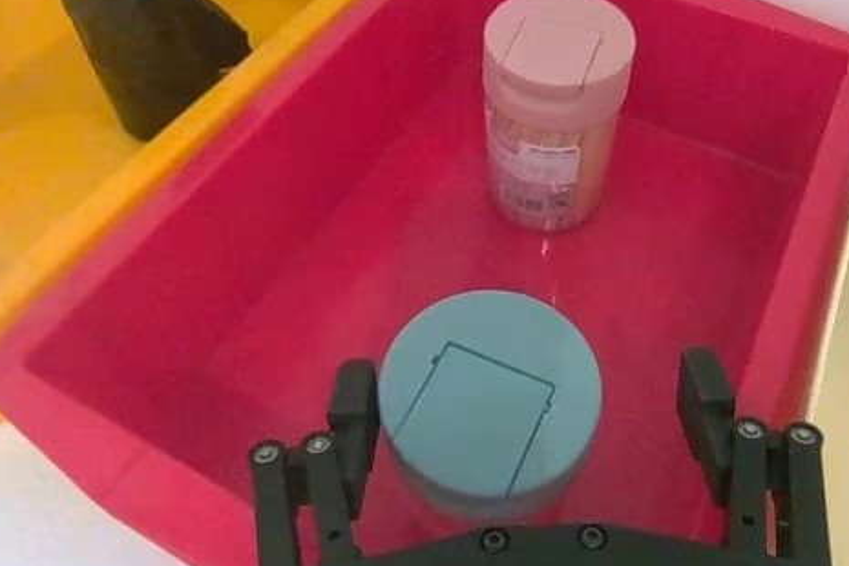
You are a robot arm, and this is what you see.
> How wide is the teal-lidded jar where the fingers would close on it?
2.0 in wide.
> What distance separates the teal-lidded jar from the camera?
6.0 in from the camera.
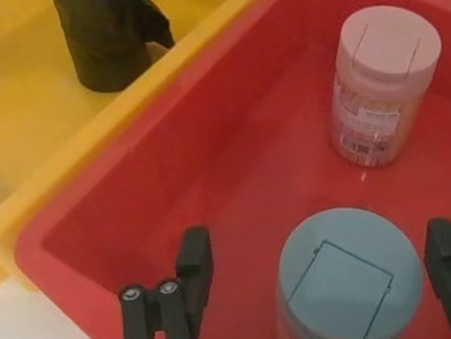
> How wide is the translucent pink-capped jar where the fingers would close on it?
1.8 in wide.
> What distance separates the round grey-blue lidded tub from the camera?
6.6 in from the camera.
